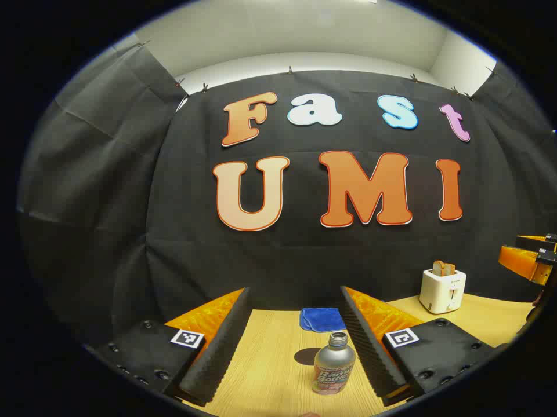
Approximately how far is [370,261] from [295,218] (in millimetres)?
360

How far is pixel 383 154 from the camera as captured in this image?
66.5 centimetres

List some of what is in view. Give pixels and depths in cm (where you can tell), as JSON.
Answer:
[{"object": "folded blue cloth", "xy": [321, 318], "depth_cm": 54.3}, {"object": "white toaster", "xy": [443, 290]}, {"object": "wooden table", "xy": [271, 370]}, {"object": "silver water bottle", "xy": [333, 366]}]

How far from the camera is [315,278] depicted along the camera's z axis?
70.8cm

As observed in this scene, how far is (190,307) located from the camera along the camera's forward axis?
2.477ft

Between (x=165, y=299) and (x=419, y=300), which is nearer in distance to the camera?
(x=419, y=300)

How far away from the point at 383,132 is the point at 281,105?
0.522m

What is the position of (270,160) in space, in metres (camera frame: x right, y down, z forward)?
(-0.035, -0.227, 0.752)

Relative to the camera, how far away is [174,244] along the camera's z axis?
78.2cm

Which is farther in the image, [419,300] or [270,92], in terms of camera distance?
[270,92]

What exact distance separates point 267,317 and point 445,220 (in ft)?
3.044

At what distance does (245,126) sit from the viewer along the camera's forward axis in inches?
32.51

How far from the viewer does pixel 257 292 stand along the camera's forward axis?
721 millimetres

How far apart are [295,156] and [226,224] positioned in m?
0.432

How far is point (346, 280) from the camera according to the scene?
682 millimetres

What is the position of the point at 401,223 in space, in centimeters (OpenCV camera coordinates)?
(49.1, 6.6, 62.7)

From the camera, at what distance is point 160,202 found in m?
0.816
